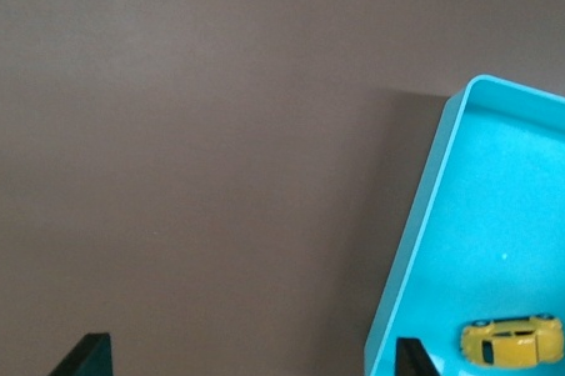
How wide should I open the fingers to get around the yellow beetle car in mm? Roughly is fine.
49
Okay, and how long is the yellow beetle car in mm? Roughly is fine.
102
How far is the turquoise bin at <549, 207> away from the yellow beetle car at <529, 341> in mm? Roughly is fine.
141
